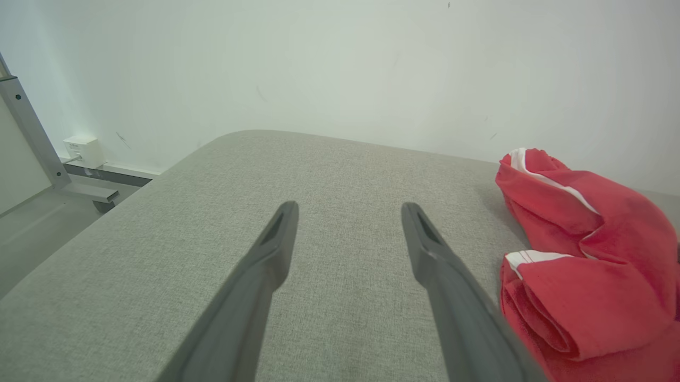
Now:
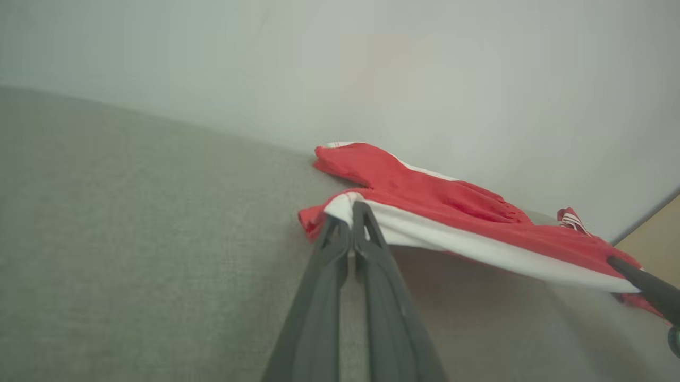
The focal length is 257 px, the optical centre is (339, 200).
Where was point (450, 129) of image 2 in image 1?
[568, 104]
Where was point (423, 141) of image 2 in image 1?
[540, 120]
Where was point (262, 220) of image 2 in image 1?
[410, 173]
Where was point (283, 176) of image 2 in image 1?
[417, 153]
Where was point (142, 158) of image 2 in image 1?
[335, 148]
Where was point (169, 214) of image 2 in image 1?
[360, 170]
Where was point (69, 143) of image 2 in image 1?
[299, 144]
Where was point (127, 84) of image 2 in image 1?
[305, 114]
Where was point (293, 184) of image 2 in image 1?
[425, 157]
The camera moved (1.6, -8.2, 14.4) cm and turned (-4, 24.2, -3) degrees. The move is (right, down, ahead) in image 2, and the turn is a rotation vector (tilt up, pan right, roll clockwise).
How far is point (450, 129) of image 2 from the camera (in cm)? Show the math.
In image 1: (568, 104)
Lens distortion: too large to triangulate
Depth by eye ≈ 55.4 cm
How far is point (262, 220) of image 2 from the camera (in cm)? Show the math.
In image 1: (410, 173)
Lens distortion: small
With the camera's turn undone = (410, 173) rotated by (4, -24.2, 3) degrees = (301, 156)
Parallax in y = 156 − 220 = -64 px
Pixels from centre = 156 − 200 = -44 px
Depth = (focal length × move down − pixels from centre × move ahead) / parallax = (257 × (-8.2) − (-44) × 14.4) / (-64) = (-2107.4 − (-633.6)) / (-64) = -1473.8 / (-64) = 23.0 cm
